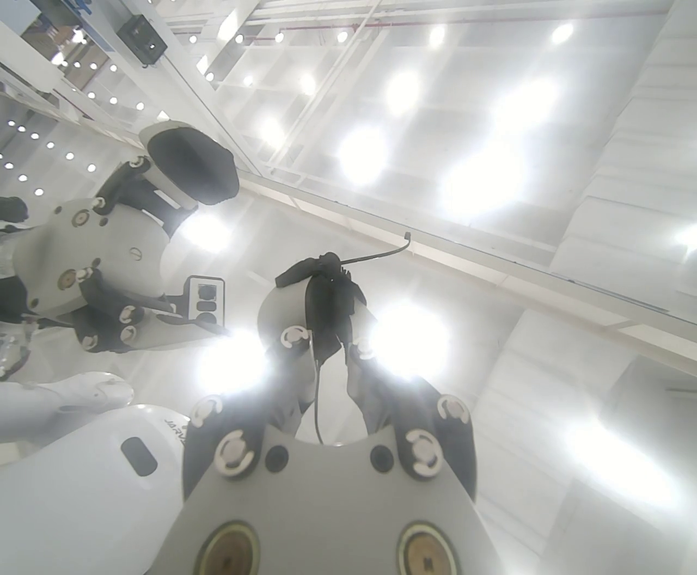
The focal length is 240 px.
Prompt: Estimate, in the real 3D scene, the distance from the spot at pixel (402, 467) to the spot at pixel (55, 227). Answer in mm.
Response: ~237 millimeters

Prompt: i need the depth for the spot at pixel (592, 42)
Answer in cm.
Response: ~277.9 centimeters

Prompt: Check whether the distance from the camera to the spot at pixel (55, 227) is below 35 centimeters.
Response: Yes

